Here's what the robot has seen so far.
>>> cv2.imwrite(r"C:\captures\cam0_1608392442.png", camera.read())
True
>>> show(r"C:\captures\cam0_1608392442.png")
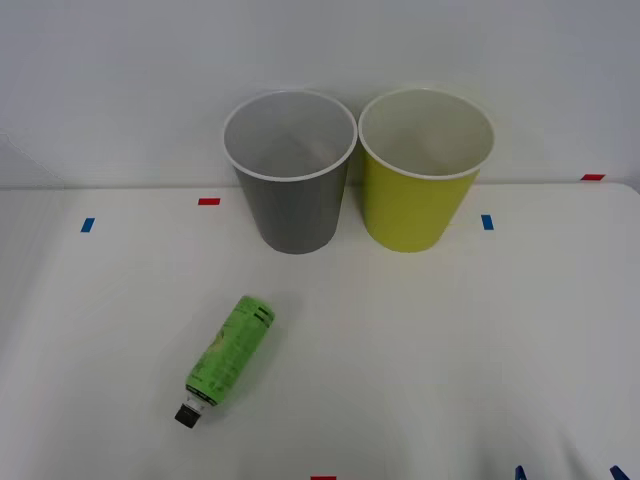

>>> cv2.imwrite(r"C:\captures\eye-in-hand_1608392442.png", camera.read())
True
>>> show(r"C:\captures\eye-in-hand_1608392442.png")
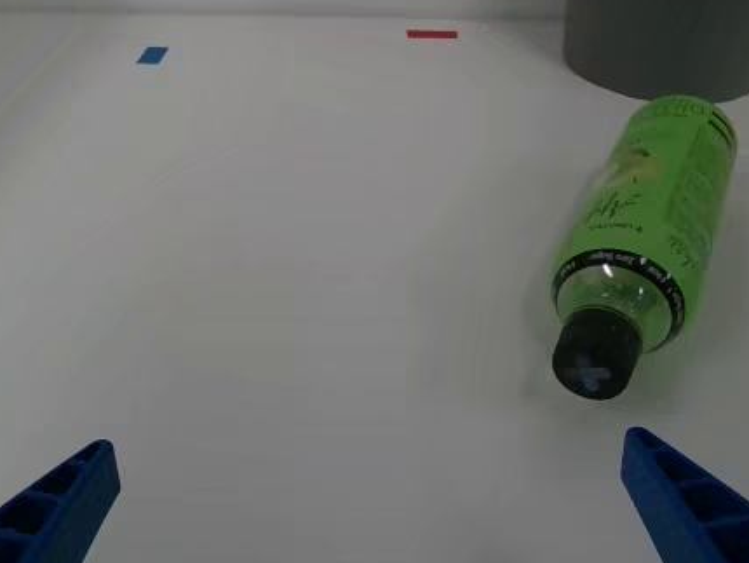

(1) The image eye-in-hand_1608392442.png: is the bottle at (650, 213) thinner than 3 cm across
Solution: No.
